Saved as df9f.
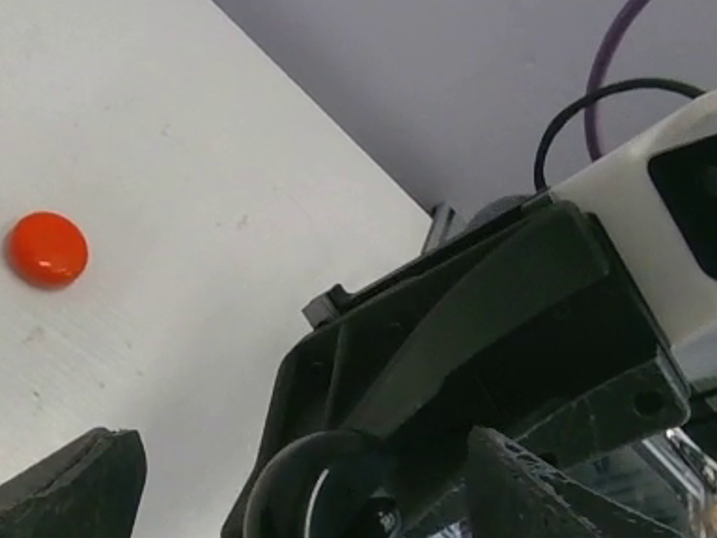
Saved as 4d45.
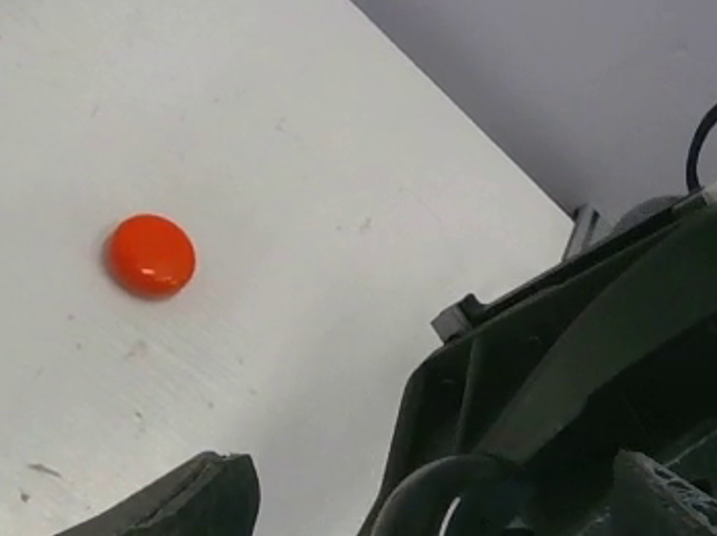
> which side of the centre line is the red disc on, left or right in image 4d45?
left
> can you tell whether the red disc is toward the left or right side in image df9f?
left
